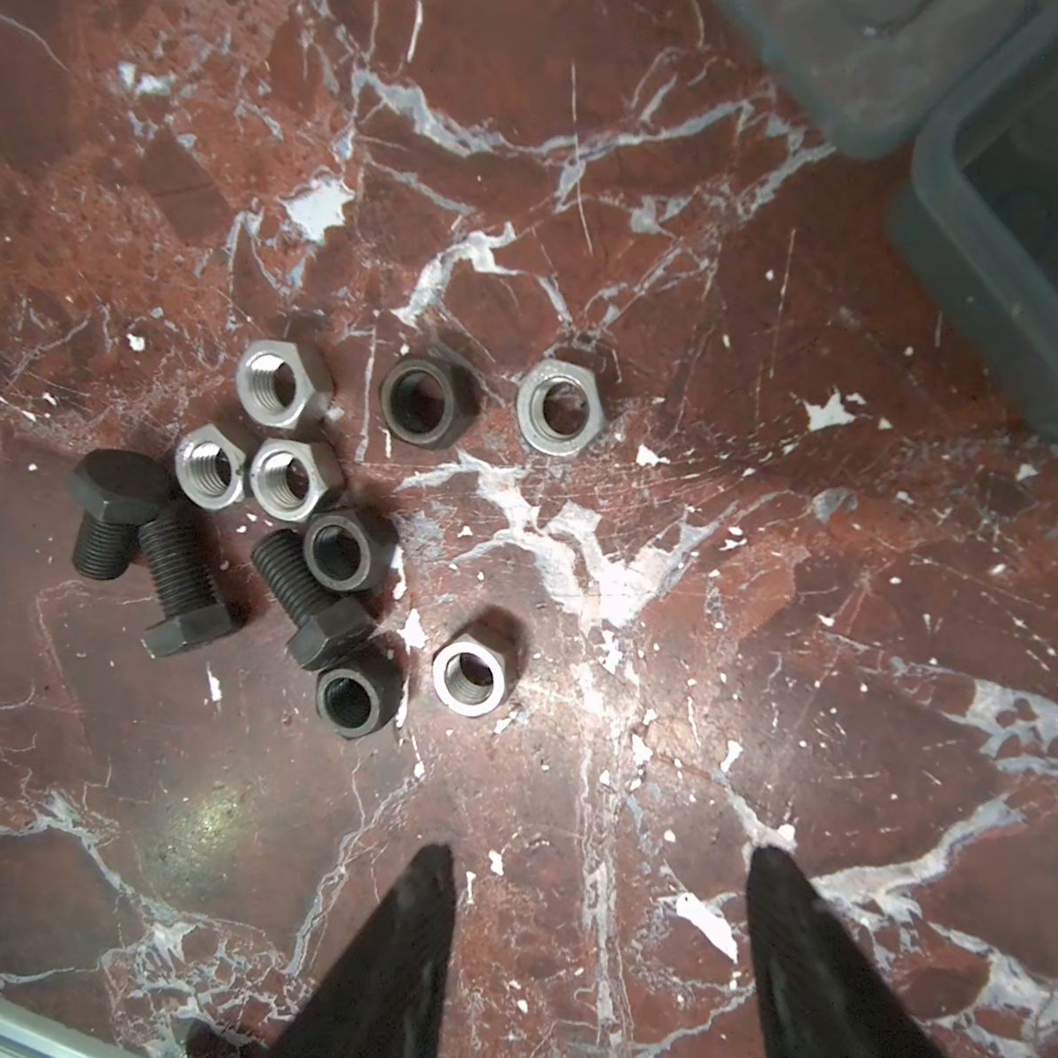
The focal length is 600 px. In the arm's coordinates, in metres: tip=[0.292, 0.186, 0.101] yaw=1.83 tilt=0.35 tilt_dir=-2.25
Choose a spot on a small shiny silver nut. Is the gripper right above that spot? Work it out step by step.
Small shiny silver nut: at (283, 380)
Going straight down, the gripper lands at: (653, 649)
Error right in the image ≈ -0.116 m
Error up in the image ≈ 0.077 m
Image right, in the arm's axes = (cos(yaw), sin(yaw)) = (cos(1.83), sin(1.83)) = (-0.256, 0.967)
Image up, in the arm's axes = (-sin(yaw), cos(yaw)) = (-0.967, -0.256)
Move = error right × image right + error up × image up = -0.116 × (-0.256, 0.967) + 0.077 × (-0.967, -0.256) = (-0.045, -0.132) m
Target = tip + move = (0.292, 0.186) + (-0.045, -0.132) = (0.247, 0.054) m
Distance to move = √((-0.045)² + (-0.132)²) = 0.139 m
Lined up (within 0.02 m)? 0.139 ≥ 0.02, so no
